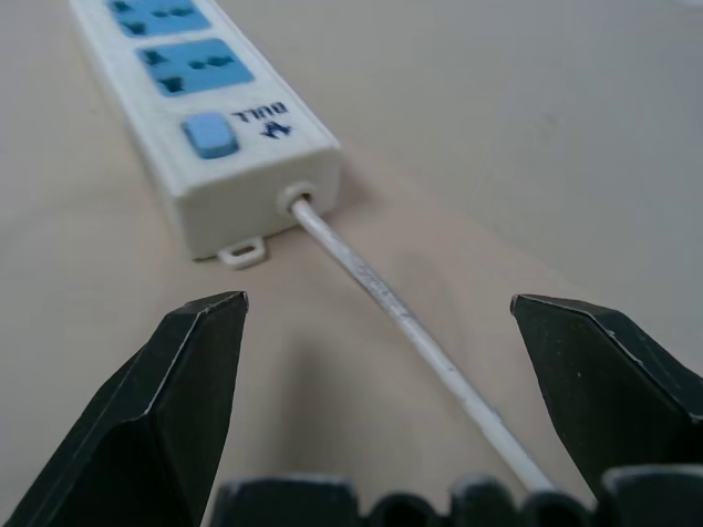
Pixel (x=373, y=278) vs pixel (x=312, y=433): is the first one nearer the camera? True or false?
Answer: false
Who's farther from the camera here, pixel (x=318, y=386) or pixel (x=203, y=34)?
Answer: Pixel (x=203, y=34) is further.
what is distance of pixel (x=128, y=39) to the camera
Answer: Close to 16.8 cm.
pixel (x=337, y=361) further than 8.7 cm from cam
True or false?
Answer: true
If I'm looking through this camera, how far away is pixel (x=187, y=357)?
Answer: Its depth is about 6.7 cm.
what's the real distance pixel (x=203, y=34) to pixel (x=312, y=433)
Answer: Best guess: 16.0 cm.
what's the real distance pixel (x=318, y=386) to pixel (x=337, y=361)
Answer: Somewhere around 1.1 cm.
